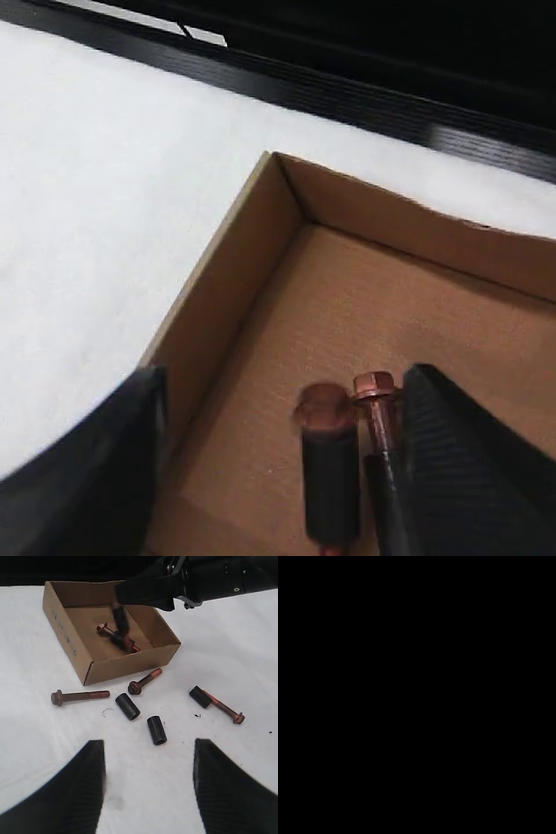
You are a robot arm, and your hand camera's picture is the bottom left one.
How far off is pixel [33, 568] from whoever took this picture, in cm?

Roughly 49.5 centimeters.

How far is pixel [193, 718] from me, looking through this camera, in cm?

About 41.2 centimeters.

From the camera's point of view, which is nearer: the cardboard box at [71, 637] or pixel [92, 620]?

the cardboard box at [71, 637]

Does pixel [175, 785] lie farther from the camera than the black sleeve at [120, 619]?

No

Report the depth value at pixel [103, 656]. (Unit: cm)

Its depth is about 41.8 centimeters.

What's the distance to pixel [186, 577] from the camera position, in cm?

Estimated at 30.2 centimeters.

